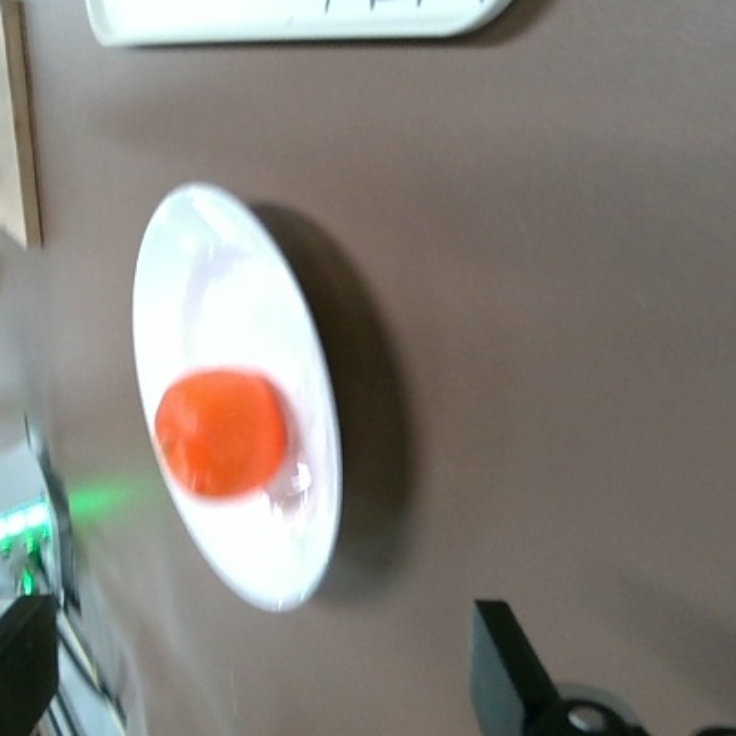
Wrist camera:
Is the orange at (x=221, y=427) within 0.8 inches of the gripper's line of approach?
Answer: No
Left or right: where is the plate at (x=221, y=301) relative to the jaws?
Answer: left
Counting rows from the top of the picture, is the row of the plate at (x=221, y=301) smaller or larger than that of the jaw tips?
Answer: Smaller
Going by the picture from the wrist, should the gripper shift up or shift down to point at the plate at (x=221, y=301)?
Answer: up
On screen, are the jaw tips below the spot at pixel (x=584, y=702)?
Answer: No
